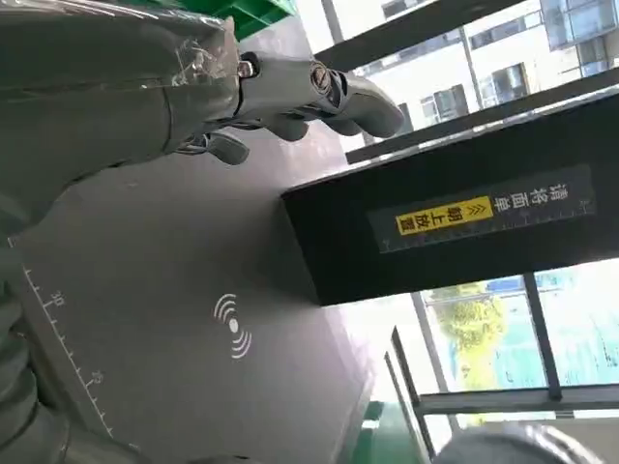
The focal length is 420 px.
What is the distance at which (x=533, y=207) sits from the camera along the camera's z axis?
1.024 ft

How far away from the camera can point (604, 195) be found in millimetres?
295

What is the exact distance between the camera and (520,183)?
31.0 centimetres

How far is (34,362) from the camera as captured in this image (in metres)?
0.164

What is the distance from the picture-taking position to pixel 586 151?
0.954 ft
